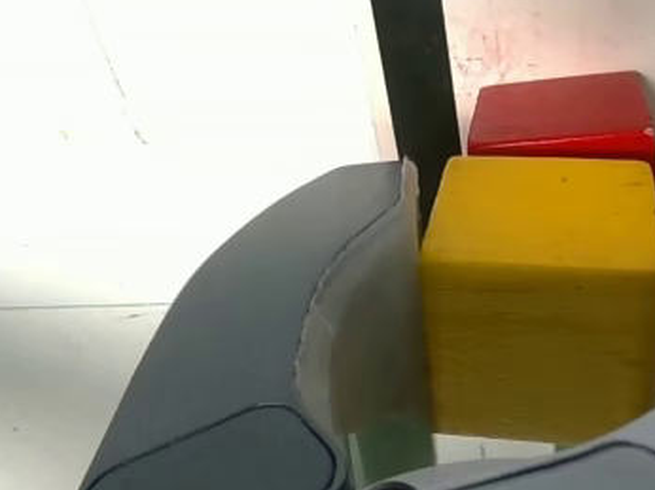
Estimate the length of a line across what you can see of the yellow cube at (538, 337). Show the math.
Real size ≈ 5.2 cm
Edges: (535, 439), (545, 159)
Apparent size = sqrt((545 - 535)^2 + (439 - 159)^2) = 280 px
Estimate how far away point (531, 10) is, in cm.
18.3
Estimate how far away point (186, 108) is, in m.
0.21
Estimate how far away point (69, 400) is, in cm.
28.6
